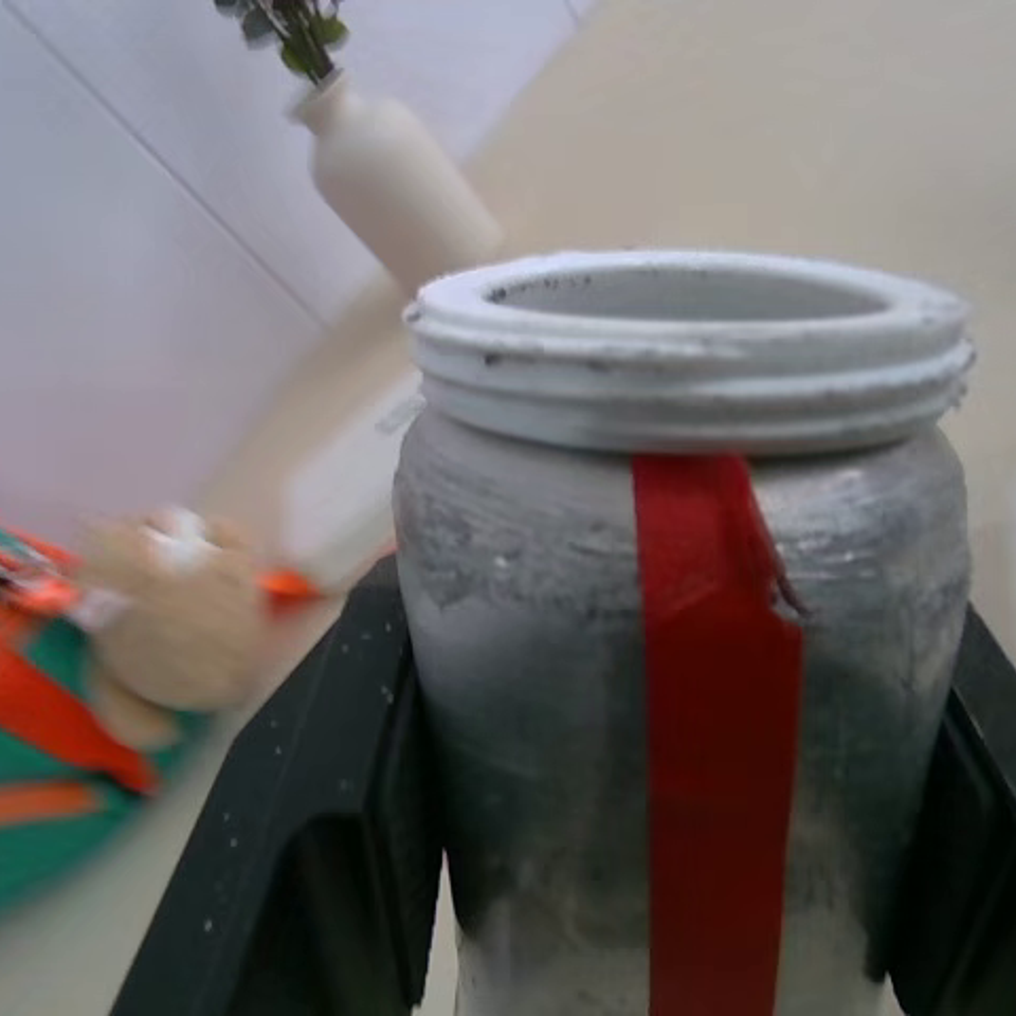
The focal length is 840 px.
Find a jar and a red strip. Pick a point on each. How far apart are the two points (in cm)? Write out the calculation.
Jar: pixel (570, 365), depth ≈ 5.4 cm
Red strip: pixel (720, 655), depth ≈ 5.5 cm
Difference in the image plane ≈ 2.1 cm
Depth difference = 5.5 − 5.4 = 0.1 cm
Distance = √(difference in the image plane² + depth difference²) = √(2.1² + 0.1²) = 2.1 cm
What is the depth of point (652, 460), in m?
0.055
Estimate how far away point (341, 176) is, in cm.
51.9
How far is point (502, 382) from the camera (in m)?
0.056
